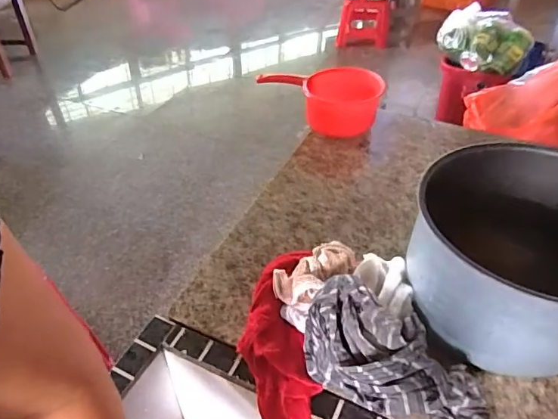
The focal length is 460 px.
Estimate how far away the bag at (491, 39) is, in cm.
126.6
